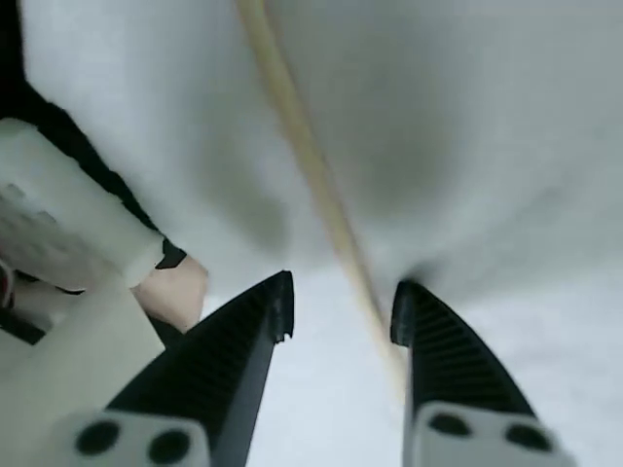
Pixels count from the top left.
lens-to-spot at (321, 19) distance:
9.9 centimetres
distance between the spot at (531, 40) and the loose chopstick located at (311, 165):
5.9 centimetres
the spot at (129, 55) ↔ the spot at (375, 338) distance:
11.4 centimetres
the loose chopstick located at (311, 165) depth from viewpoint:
12.0 centimetres
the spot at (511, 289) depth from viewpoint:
12.2 centimetres
